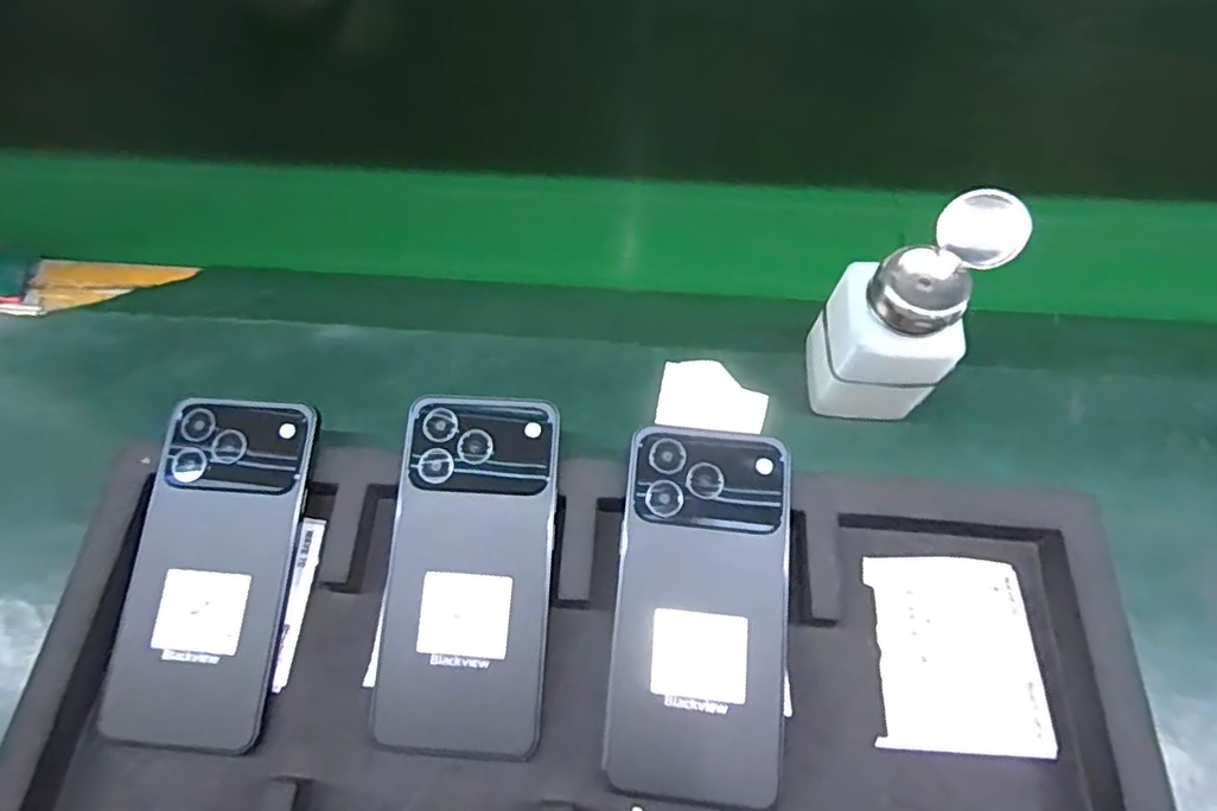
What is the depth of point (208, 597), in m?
0.33
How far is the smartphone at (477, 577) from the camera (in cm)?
32.6
